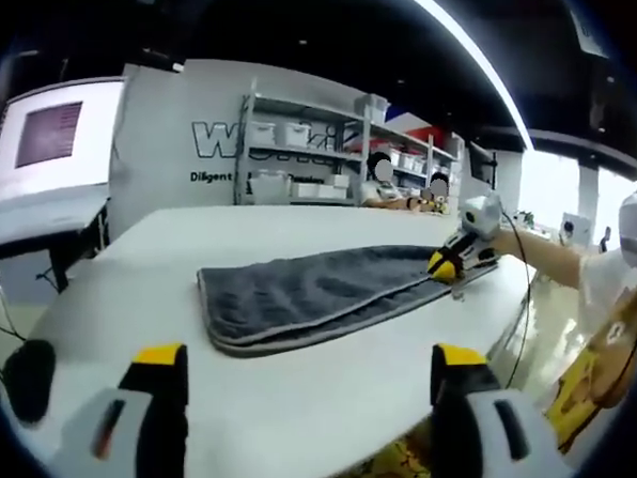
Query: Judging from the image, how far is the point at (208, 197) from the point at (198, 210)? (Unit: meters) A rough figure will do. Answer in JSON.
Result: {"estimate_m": 1.8}
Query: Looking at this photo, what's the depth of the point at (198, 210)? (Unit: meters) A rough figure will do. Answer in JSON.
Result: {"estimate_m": 1.0}
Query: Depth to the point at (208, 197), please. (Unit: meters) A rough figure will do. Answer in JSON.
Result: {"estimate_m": 2.5}
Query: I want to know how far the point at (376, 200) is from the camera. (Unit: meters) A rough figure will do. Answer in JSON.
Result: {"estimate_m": 1.8}
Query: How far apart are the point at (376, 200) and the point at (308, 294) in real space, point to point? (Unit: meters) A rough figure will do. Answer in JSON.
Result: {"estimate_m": 1.7}
